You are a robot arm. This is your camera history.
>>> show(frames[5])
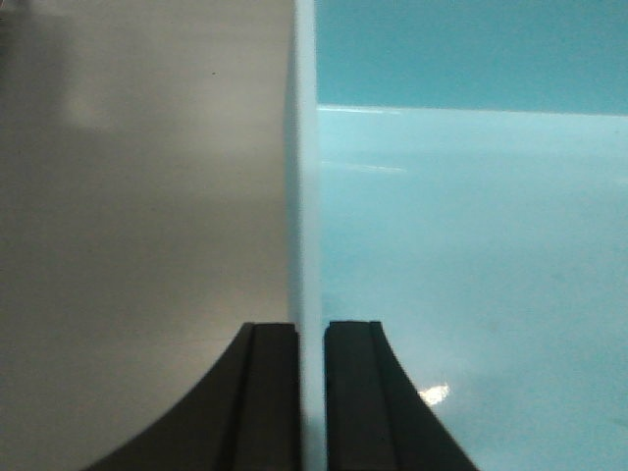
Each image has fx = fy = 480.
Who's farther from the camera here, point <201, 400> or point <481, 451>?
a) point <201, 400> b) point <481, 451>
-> b
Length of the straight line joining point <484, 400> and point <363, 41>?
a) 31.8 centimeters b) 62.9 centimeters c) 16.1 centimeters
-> c
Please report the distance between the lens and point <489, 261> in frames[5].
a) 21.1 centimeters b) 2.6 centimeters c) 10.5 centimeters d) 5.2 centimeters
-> a
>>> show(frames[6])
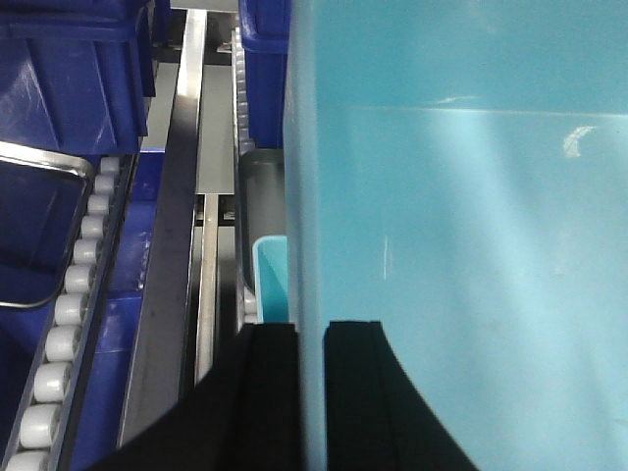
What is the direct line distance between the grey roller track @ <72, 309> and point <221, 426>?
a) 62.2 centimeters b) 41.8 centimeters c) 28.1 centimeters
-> b
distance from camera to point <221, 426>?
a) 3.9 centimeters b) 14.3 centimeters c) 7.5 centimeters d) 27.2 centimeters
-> c
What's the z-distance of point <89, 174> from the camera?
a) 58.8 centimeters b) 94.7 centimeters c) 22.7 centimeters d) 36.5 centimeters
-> a
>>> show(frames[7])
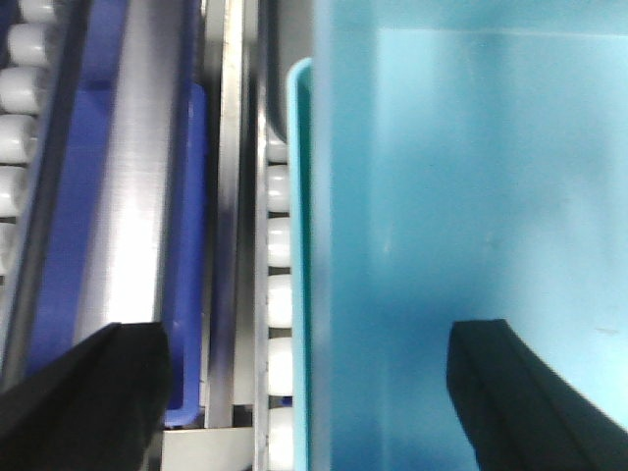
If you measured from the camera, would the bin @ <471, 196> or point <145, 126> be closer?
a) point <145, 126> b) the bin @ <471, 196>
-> b
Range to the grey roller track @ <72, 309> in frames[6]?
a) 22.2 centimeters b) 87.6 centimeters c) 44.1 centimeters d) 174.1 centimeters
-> c
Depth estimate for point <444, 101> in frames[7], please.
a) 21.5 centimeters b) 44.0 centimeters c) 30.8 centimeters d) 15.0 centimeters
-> a
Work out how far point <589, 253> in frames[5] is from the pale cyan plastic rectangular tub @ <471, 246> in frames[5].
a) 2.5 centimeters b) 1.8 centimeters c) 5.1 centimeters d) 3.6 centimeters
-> c
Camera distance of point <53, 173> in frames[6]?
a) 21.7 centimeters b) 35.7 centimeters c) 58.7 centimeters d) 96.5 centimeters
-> c
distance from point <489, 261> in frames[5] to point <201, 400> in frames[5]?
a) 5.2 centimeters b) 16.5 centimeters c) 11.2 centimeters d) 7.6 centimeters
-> b
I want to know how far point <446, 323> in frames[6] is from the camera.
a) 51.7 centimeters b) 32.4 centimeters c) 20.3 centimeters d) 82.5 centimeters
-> c
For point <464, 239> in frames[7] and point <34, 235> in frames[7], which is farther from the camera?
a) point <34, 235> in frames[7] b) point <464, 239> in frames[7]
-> a
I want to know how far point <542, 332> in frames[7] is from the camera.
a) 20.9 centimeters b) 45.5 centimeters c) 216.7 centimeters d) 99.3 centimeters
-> a
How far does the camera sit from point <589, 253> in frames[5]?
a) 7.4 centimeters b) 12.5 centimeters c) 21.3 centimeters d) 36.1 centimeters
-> c
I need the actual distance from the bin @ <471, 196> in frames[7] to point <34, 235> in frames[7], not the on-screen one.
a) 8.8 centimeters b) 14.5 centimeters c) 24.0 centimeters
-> c
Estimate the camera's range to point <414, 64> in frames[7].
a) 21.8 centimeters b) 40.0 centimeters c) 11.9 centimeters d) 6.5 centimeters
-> a
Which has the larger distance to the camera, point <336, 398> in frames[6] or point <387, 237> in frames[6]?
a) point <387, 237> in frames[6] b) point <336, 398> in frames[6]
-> a
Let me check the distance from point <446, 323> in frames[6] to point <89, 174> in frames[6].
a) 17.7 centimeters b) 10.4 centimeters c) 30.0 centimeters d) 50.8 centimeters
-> d
